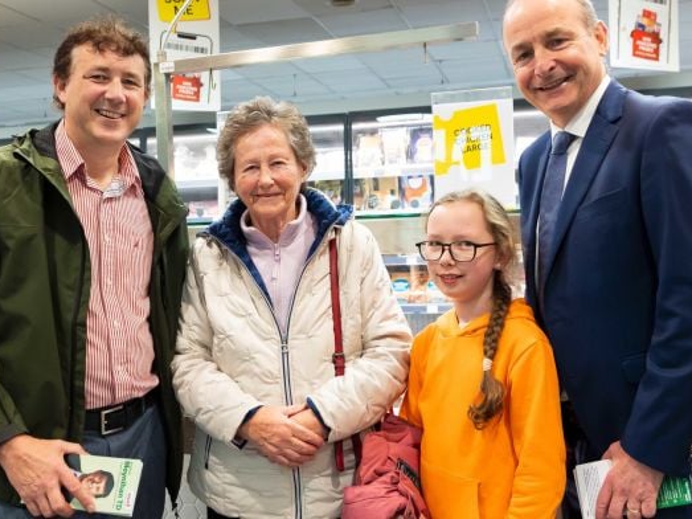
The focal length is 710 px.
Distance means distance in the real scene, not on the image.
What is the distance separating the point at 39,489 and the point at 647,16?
5.08m

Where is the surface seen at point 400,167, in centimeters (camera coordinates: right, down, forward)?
(37, -63, 489)

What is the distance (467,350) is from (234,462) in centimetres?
63

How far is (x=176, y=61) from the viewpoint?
96.6 inches

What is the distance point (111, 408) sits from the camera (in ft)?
5.69

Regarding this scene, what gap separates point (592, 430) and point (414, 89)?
11.0m

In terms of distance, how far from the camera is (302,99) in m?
12.3

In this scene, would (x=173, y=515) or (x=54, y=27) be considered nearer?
(x=173, y=515)

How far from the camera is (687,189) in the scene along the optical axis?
4.63 feet

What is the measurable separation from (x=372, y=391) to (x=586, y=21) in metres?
0.97

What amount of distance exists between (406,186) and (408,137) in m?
0.34

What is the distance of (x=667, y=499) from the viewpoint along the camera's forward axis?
1.49 m

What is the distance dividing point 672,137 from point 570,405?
66cm

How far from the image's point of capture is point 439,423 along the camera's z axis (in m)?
1.69

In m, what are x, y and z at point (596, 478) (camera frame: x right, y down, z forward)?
(0.54, 0.47, 1.55)

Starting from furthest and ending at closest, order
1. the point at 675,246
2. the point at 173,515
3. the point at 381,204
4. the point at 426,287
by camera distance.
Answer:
the point at 381,204 → the point at 426,287 → the point at 173,515 → the point at 675,246

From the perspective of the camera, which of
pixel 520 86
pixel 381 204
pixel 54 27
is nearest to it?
pixel 520 86

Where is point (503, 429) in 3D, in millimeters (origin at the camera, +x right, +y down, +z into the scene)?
(356, 385, 1615)

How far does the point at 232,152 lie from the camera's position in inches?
71.5

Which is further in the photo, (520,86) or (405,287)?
(405,287)

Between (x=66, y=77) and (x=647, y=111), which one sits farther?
(x=66, y=77)

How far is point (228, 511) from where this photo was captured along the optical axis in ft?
5.65

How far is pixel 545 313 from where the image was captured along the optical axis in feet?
5.45
